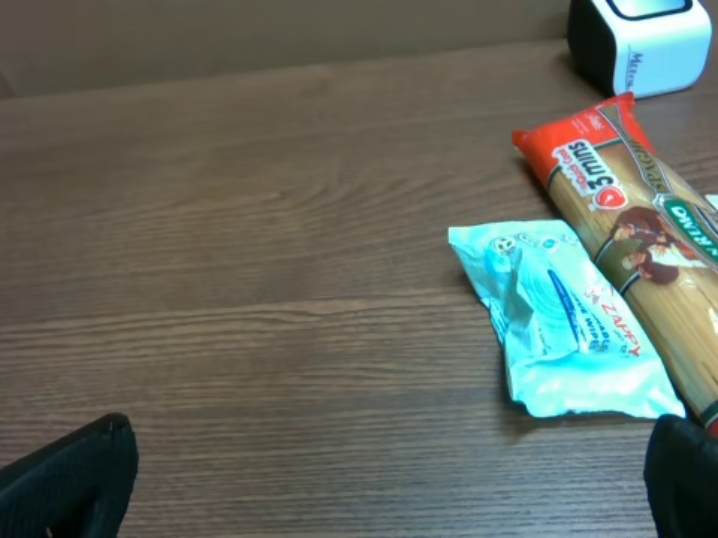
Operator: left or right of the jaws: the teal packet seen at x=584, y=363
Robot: right
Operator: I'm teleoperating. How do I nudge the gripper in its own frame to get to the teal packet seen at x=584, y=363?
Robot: Right by 0.098 metres, then down by 0.072 metres, then forward by 0.120 metres.
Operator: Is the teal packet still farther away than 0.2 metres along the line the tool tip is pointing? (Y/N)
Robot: N.
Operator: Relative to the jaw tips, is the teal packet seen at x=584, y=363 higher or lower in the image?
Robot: Higher.
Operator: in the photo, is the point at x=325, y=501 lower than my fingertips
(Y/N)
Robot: Y.
